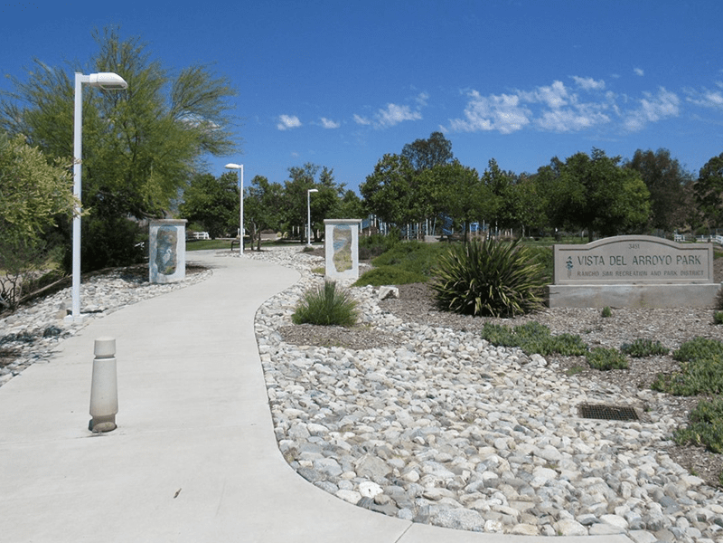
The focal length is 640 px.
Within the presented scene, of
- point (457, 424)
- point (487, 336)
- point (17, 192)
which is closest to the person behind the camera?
point (457, 424)

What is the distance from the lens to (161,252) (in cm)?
1970

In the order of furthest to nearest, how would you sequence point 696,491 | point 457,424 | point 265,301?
point 265,301 > point 457,424 > point 696,491

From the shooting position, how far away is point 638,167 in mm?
77875

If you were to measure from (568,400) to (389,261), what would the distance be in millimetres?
17624

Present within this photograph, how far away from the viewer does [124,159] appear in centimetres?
1934

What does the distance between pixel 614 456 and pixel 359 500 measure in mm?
2520

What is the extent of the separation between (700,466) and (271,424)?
3.63 meters

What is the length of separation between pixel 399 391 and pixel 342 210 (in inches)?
1931

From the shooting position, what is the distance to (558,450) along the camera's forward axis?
5539 mm

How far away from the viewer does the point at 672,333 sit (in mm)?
10539

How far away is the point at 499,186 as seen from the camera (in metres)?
57.6

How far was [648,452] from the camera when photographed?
18.3 feet

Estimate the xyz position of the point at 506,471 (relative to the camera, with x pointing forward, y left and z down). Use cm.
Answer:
(488, -111, 153)

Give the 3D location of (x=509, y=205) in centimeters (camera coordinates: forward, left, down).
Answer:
(5741, -1331, -590)

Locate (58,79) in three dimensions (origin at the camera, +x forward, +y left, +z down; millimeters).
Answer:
(20766, 9882, -6259)

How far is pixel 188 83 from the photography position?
23281mm

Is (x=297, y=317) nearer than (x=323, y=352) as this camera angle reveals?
No

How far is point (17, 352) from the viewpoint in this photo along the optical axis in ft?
31.7

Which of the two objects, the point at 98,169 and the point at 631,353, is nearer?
the point at 631,353

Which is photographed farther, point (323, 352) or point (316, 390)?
point (323, 352)

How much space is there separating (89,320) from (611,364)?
9089 millimetres

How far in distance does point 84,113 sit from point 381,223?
145 ft
